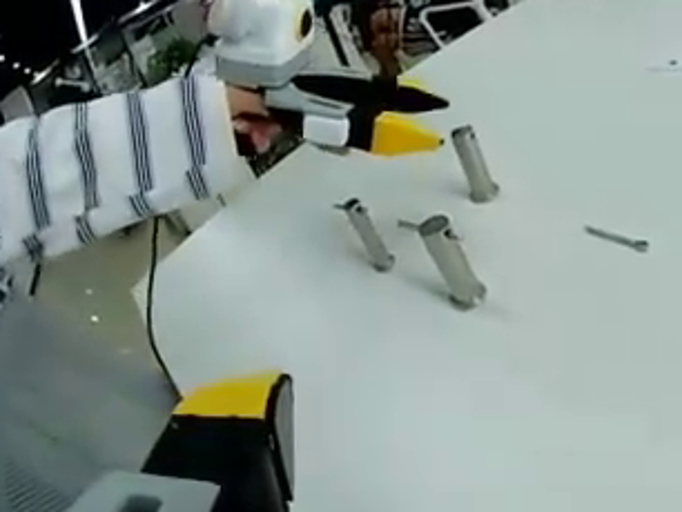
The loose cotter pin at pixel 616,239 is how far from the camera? 10.7 in.
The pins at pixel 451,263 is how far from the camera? 11.0 in.
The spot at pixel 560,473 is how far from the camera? 7.4 in.
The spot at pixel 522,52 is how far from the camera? 24.6 in.
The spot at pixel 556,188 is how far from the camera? 13.6 in.
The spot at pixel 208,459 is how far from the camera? 4.6 in.
